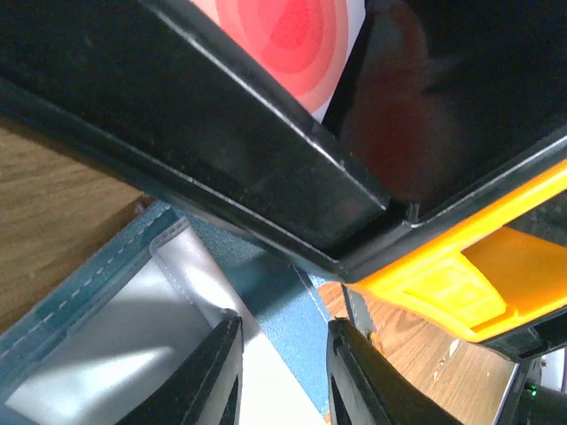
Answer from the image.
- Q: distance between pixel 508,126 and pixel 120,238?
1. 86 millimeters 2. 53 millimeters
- 1
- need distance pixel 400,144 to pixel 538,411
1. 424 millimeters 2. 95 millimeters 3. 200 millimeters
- 1
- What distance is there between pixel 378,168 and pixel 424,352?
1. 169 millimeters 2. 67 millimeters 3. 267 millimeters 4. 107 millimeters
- 1
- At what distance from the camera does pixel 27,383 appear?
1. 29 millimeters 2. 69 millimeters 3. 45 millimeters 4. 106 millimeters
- 2
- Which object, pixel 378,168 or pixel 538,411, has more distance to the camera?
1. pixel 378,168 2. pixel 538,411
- 2
